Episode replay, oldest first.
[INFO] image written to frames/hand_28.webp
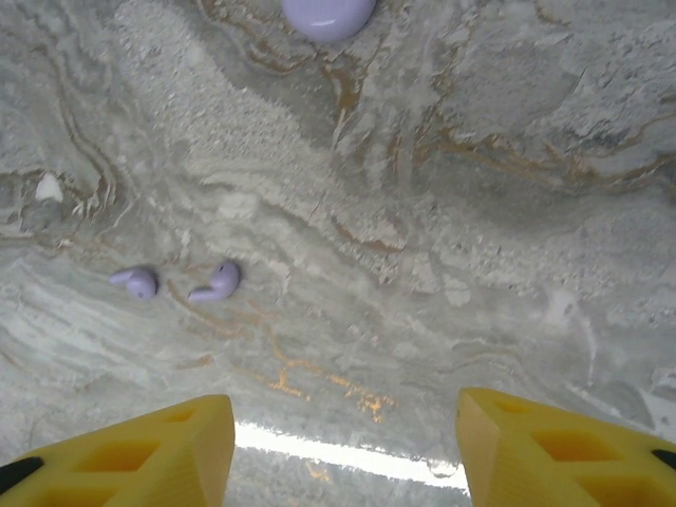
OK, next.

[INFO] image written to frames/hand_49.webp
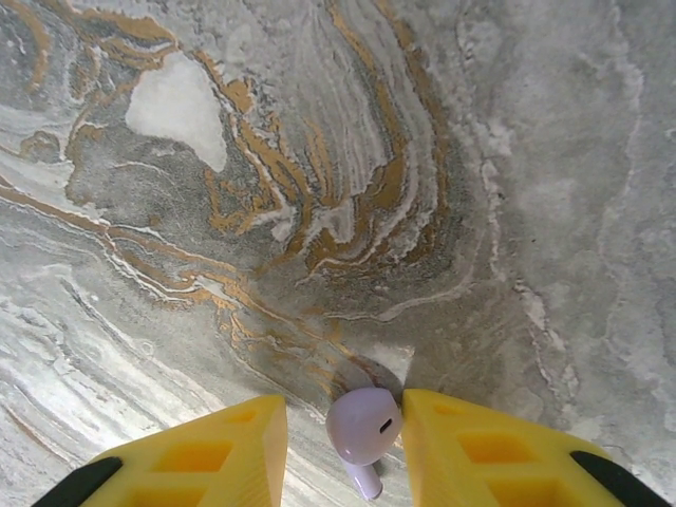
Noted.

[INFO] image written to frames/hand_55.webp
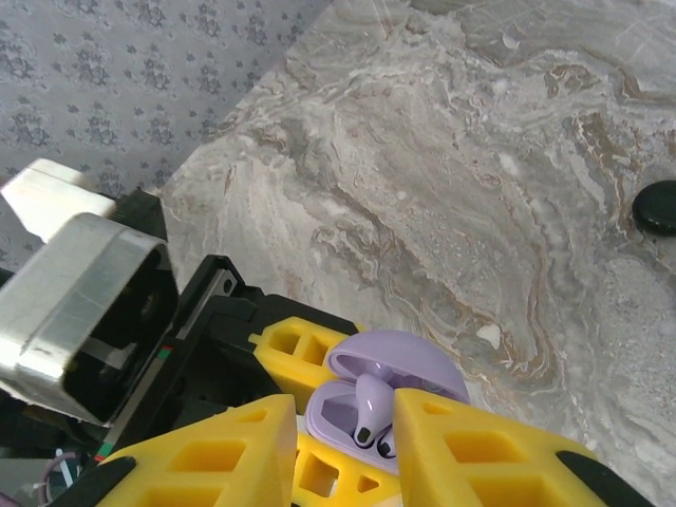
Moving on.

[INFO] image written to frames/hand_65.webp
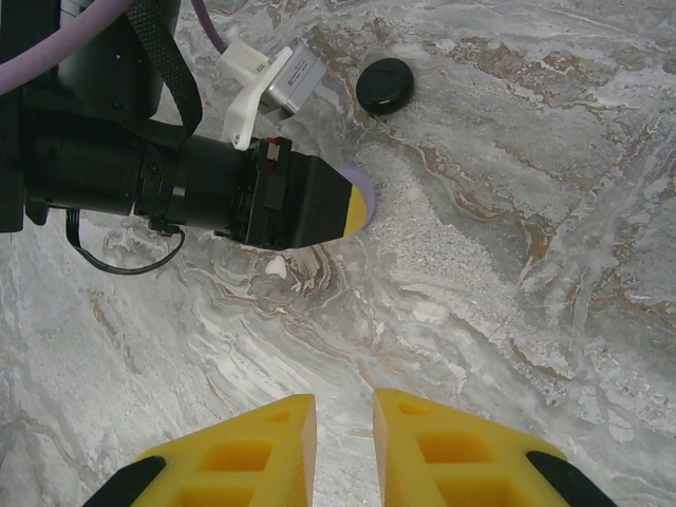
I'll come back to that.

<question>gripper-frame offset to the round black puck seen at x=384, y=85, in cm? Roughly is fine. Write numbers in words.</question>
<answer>Right by four centimetres, up by five centimetres, forward by twenty-nine centimetres</answer>
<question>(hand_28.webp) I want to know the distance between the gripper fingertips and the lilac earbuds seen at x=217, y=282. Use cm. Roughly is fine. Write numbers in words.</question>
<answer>Fourteen centimetres</answer>
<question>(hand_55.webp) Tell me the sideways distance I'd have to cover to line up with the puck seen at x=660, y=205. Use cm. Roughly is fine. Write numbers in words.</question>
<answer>Right by twenty-six centimetres</answer>
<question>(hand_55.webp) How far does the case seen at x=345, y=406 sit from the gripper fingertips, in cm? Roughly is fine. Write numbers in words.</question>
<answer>Four centimetres</answer>
